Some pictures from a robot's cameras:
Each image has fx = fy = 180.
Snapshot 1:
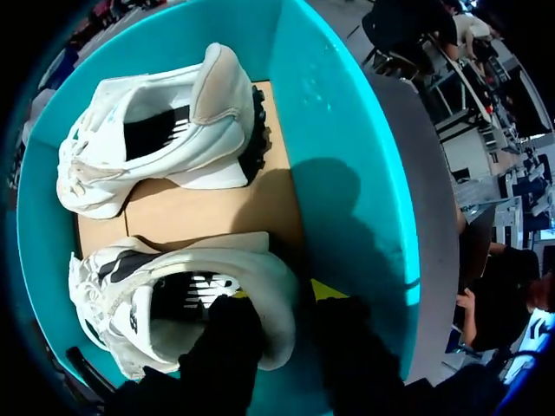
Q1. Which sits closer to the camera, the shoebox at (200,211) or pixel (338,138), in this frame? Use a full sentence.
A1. Measured from the camera, the closer of the shoebox at (200,211) and pixel (338,138) is pixel (338,138).

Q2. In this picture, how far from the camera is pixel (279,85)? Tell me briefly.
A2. The camera is separated from pixel (279,85) by 0.156 m.

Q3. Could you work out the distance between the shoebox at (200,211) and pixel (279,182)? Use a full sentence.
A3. distance from the shoebox at (200,211) to pixel (279,182) is roughly 0.088 m

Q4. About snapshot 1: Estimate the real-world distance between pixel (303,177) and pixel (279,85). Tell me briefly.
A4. Pixel (303,177) and pixel (279,85) sit about 0.103 m from each other.

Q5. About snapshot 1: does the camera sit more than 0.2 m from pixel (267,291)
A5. No

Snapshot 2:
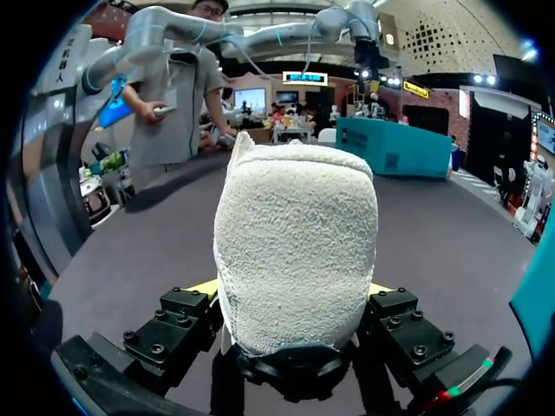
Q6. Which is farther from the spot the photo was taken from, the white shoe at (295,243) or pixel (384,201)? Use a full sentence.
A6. Comparing how far the white shoe at (295,243) and pixel (384,201) are from the camera, the farther is pixel (384,201).

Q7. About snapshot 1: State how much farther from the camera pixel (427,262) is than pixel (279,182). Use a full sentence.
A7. The depth of pixel (427,262) minus the depth of pixel (279,182) comes out to 0.037 m.

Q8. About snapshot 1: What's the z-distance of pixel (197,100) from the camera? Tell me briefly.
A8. In camera coordinates, pixel (197,100) has a depth of 0.069 m.

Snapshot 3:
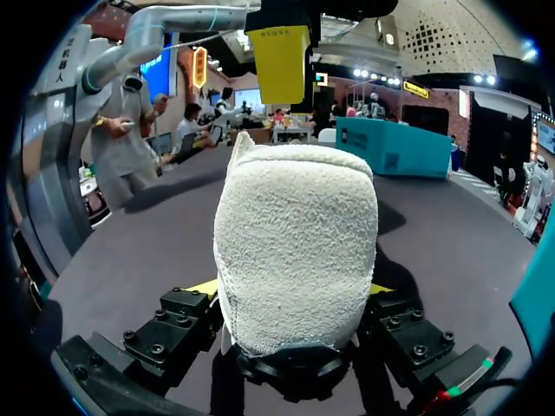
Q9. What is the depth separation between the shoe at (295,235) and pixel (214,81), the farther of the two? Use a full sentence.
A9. Behind the shoe at (295,235), at a greater camera distance, sits pixel (214,81), by 4.253 m.

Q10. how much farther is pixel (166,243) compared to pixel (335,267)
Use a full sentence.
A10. The depth gap between pixel (335,267) and the farther pixel (166,243) is 0.135 m.

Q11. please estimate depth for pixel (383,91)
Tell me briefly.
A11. Measured from the camera, pixel (383,91) is 4.640 m away.

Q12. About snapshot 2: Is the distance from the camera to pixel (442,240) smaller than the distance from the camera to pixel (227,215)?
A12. No

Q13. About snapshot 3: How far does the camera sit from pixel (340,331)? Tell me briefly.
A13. The camera sees pixel (340,331) at a depth of 0.061 m.

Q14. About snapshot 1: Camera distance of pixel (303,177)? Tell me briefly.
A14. In camera coordinates, pixel (303,177) has a depth of 0.157 m.

